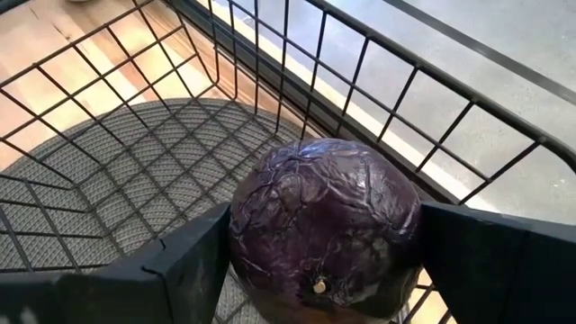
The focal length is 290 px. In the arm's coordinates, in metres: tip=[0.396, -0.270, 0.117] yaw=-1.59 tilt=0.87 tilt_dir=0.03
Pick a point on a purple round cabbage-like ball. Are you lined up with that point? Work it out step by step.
Purple round cabbage-like ball: pixel (326, 226)
Where the gripper would land if lowered straight down: (322, 212)
Gap right in the image: about -0.001 m
Gap up in the image: about -0.014 m
Image right, in the arm's axes = (cos(yaw), sin(yaw)) = (cos(-1.59), sin(-1.59)) = (-0.019, -1.000)
Image up, in the arm's axes = (-sin(yaw), cos(yaw)) = (1.000, -0.019)
Move = gap right * image right + gap up * image up = -0.001 * (-0.019, -1.000) + (-0.014) * (1.000, -0.019) = (-0.014, 0.001) m
Goal = tip + move = (0.396, -0.270) + (-0.014, 0.001) = (0.382, -0.269) m
Distance to move = sqrt((-0.014)^2 + 0.001^2) = 0.014 m
Lined up (within 0.02 m)? 0.014 < 0.02, so yes
